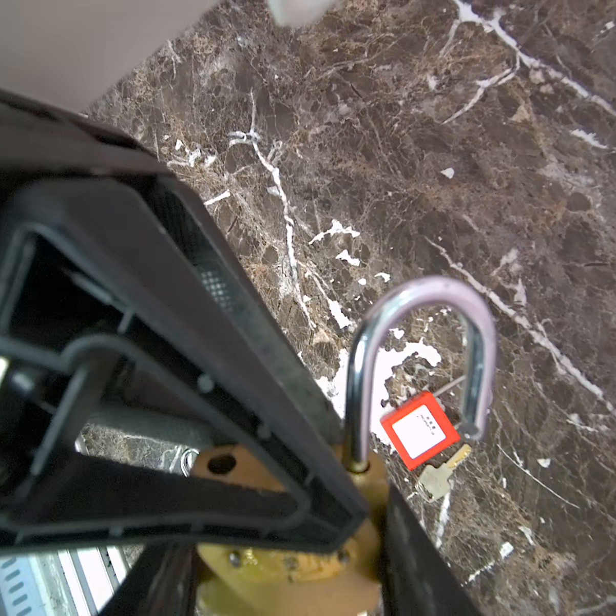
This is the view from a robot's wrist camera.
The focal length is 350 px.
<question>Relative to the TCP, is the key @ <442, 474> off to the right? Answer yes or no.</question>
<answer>Yes</answer>
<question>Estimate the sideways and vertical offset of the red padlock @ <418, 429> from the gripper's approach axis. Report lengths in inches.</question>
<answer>4.1 inches to the right / 4.3 inches down</answer>
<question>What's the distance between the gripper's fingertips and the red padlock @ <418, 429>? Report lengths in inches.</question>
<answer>~8.0 inches</answer>
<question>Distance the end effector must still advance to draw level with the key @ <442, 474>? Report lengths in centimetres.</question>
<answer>~12.7 centimetres</answer>
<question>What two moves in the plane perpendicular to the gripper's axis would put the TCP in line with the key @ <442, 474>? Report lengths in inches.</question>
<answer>5.0 inches to the right / 5.7 inches down</answer>
